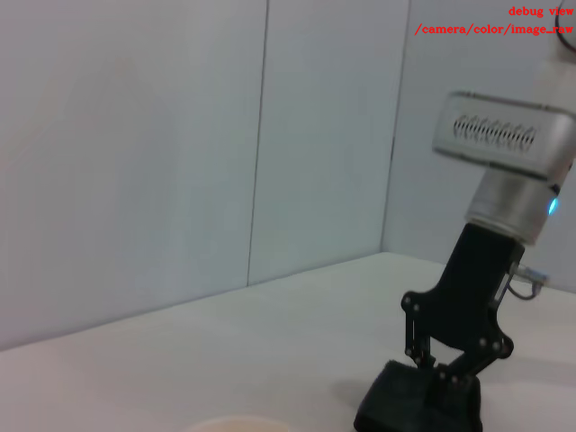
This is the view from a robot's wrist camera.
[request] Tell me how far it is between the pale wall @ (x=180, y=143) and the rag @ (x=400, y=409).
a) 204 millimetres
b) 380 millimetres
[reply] b)
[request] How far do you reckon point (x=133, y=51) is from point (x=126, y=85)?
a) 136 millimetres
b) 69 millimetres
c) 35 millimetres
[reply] c)
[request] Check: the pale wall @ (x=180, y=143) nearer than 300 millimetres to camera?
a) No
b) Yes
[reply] a)
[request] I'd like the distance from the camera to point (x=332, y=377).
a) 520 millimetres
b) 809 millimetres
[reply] a)
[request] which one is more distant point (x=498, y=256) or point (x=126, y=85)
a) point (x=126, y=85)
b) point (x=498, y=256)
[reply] a)
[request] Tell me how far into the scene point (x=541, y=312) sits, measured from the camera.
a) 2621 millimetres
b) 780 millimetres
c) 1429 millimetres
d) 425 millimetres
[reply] b)
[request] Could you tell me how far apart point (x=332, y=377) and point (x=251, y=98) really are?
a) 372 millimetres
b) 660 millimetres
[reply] a)
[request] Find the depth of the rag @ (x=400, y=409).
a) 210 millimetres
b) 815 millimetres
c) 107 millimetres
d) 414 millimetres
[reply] d)
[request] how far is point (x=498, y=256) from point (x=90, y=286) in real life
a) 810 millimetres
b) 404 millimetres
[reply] b)
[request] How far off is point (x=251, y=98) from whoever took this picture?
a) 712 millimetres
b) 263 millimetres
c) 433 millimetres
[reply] a)
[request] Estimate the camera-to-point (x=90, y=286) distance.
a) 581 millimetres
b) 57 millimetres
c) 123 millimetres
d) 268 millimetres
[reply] a)
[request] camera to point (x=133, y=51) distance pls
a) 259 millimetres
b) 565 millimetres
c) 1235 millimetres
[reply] b)
